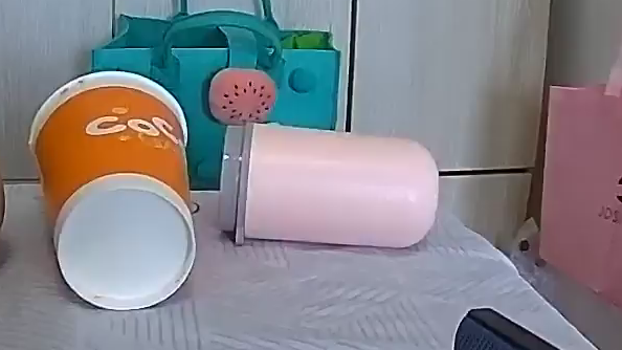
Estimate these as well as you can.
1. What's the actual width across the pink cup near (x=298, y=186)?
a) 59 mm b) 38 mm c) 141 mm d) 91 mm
a) 59 mm
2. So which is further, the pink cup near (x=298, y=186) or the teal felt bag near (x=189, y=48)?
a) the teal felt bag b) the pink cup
a) the teal felt bag
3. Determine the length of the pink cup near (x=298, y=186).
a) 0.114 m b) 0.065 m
a) 0.114 m
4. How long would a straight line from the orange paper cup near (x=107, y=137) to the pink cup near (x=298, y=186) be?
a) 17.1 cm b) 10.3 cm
b) 10.3 cm
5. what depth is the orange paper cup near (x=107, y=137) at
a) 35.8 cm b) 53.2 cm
a) 35.8 cm
